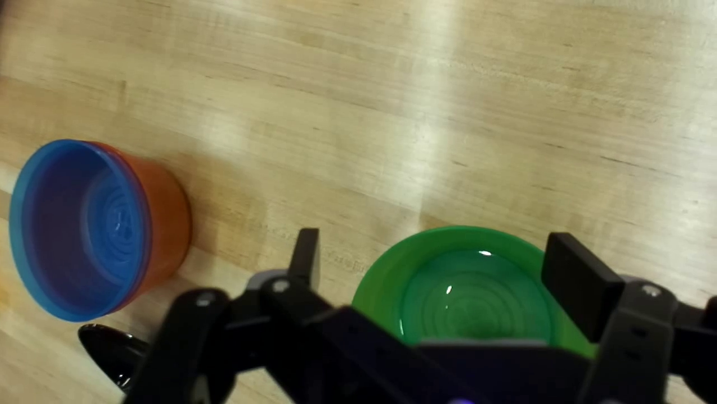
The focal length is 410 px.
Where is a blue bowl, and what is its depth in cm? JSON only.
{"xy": [80, 232], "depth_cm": 31.8}
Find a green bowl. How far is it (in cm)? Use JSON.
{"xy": [451, 287], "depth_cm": 24.0}
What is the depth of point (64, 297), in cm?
28.6
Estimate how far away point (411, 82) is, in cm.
24.8
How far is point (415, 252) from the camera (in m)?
0.215
